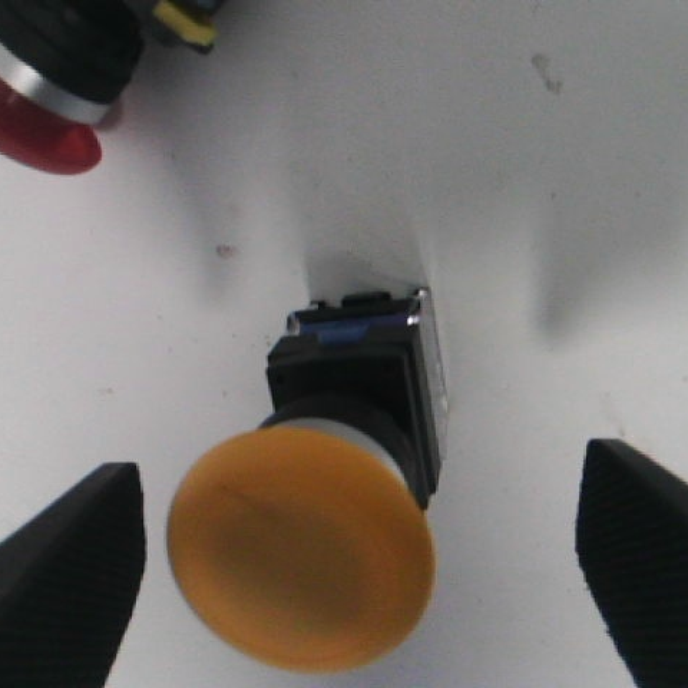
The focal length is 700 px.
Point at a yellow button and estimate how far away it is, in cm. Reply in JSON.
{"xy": [300, 545], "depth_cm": 9.7}
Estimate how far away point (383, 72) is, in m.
0.155
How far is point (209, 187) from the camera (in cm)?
17.1
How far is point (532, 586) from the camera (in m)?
0.189
